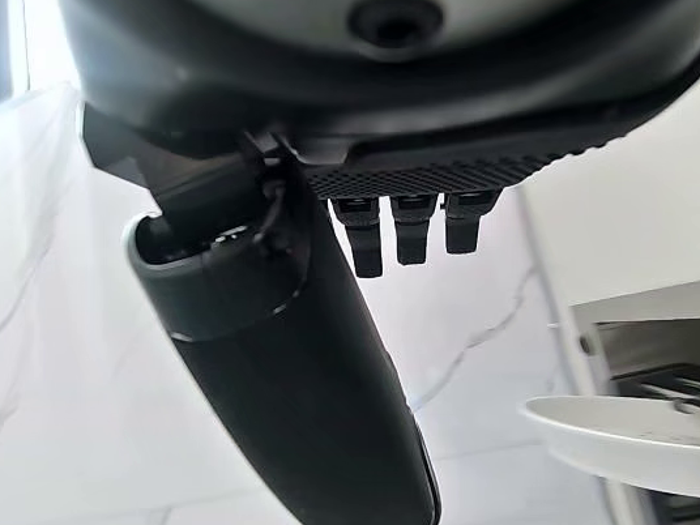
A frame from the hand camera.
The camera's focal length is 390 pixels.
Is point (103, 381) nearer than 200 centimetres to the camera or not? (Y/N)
Y
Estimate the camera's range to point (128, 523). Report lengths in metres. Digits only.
0.629
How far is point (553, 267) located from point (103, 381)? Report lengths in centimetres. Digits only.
73.4
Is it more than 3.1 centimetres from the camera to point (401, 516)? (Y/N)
Y
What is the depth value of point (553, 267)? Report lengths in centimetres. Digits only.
44.8
